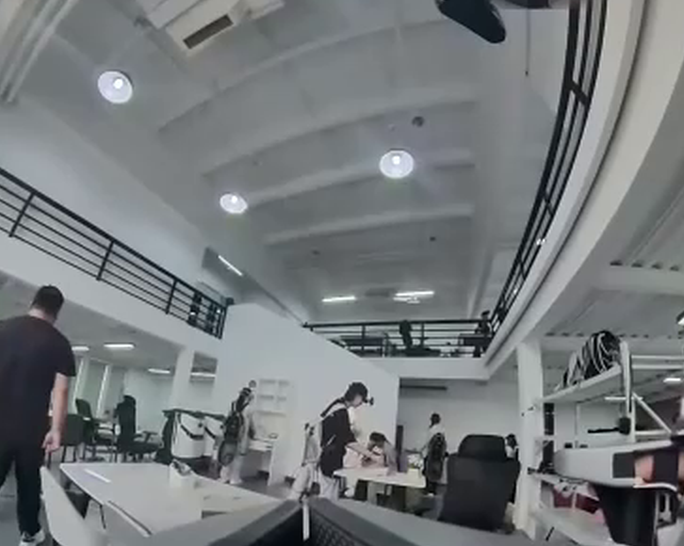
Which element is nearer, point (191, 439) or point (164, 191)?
point (191, 439)

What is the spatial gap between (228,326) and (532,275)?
5.565 meters

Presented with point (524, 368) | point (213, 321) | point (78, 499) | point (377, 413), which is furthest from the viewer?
point (213, 321)

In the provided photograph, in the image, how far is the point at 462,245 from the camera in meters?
7.295

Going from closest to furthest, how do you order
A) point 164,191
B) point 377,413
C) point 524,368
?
point 524,368, point 377,413, point 164,191

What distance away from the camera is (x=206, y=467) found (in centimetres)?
374.0

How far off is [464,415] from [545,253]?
4299 millimetres

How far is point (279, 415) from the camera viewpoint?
14.823ft

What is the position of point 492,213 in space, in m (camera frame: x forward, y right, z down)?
(6.269, 3.319, -1.417)

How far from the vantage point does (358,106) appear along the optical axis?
4.854m

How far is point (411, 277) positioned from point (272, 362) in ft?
16.867

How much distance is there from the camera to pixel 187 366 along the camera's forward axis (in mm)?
4791

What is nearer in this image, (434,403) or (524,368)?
(524,368)

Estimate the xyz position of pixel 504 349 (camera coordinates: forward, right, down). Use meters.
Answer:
(4.169, 2.589, 1.075)

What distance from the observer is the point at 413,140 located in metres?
5.319

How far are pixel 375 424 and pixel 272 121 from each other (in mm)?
5621

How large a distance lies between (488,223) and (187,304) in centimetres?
685.5

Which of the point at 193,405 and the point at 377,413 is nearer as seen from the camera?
the point at 377,413

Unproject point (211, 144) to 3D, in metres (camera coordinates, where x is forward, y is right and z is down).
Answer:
(5.403, -2.485, -2.715)

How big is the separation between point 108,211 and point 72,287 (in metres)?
1.544

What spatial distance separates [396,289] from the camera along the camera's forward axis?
9.196 metres

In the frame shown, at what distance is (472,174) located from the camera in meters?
5.728

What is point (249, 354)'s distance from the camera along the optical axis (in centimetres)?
532.1
